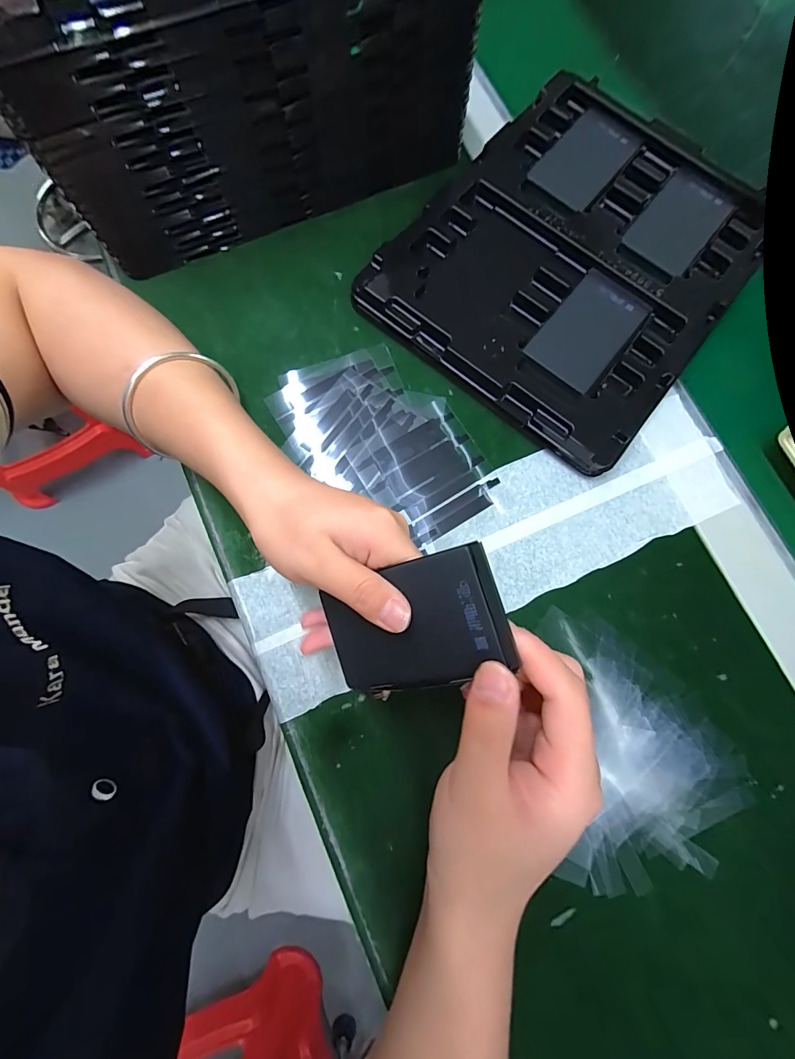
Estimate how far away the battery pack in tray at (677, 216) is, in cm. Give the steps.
Edges: (710, 185), (647, 262)
True span ≈ 7.9 cm
Span in the image = √((710 − 647)² + (262 − 185)²) = 99 px
Focal length ≈ 400 px
Distance from the camera = focal length × true span / span in the image = 400 × 7.9 / 99 = 31.9 cm
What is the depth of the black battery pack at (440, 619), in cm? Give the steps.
Edges: (337, 659), (504, 606)
True span ≈ 8.0 cm
Span in the image = √((504 − 337)² + (659 − 606)²) = 175 px
Distance from the camera = focal length × true span / span in the image = 400 × 8.0 / 175 = 18.3 cm
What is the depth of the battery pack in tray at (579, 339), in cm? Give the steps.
Edges: (623, 288), (553, 376)
True span ≈ 7.9 cm
Span in the image = √((623 − 553)² + (376 − 288)²) = 112 px
Distance from the camera = focal length × true span / span in the image = 400 × 7.9 / 112 = 28.2 cm
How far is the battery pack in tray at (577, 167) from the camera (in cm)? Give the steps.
Edges: (618, 123), (551, 196)
True span ≈ 8.0 cm
Span in the image = √((618 − 551)² + (196 − 123)²) = 99 px
Distance from the camera = focal length × true span / span in the image = 400 × 8.0 / 99 = 32.3 cm
